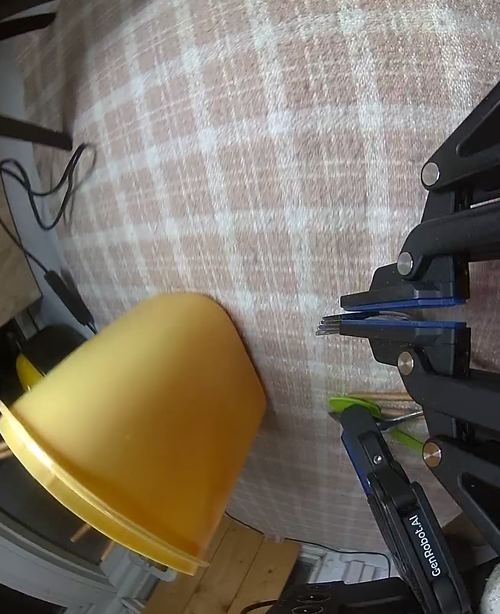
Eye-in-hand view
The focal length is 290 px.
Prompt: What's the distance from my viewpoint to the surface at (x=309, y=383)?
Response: The depth is 19.1 centimetres.

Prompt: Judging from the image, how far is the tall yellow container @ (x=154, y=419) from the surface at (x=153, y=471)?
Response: Around 2.4 centimetres.

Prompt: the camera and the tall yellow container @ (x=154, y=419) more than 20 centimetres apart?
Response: Nope

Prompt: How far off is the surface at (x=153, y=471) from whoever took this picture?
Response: 10.9 centimetres from the camera.

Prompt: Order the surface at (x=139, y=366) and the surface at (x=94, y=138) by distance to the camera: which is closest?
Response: The surface at (x=139, y=366) is nearer.

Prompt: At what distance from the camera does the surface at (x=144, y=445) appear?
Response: 11.0 centimetres, roughly.

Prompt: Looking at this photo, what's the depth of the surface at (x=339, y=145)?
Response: 10.7 centimetres.

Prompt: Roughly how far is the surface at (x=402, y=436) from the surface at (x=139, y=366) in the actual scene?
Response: They're about 18.3 centimetres apart.

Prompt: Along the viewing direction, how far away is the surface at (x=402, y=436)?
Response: Roughly 17.9 centimetres.

